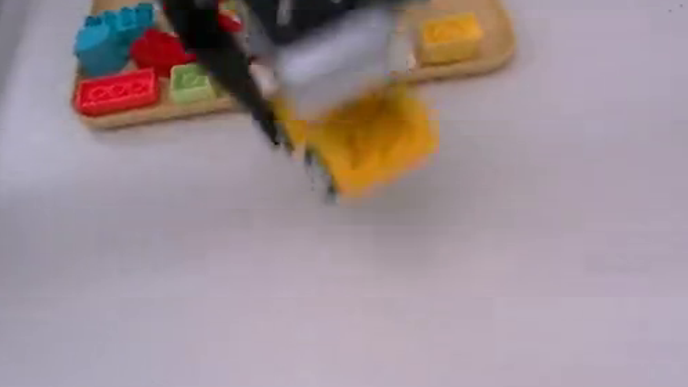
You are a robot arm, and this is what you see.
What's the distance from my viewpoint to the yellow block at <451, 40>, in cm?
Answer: Roughly 44.0 centimetres
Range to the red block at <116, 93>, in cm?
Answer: Roughly 44.8 centimetres
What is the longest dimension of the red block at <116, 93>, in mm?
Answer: Roughly 70 millimetres
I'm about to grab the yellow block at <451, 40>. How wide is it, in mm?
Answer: Roughly 55 millimetres
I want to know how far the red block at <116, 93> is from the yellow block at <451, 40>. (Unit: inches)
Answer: Roughly 11.0 inches
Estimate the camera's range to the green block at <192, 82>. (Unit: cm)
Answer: Roughly 43.7 centimetres
